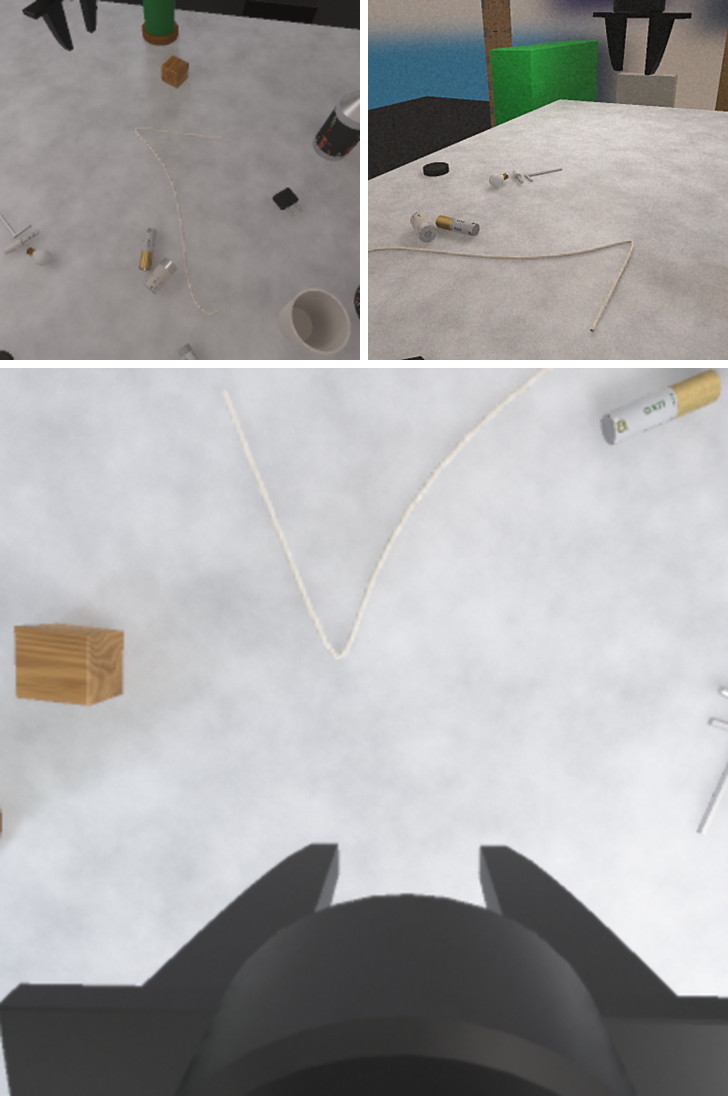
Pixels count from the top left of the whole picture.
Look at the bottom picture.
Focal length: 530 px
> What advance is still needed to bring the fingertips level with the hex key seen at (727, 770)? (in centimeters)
22.3 centimeters
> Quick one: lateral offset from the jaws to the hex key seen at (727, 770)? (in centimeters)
right by 22.3 centimeters
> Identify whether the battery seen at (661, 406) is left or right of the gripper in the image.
right
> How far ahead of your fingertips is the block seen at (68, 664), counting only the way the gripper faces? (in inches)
6.5 inches
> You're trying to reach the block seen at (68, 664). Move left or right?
left
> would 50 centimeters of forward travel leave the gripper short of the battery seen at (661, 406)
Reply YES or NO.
NO
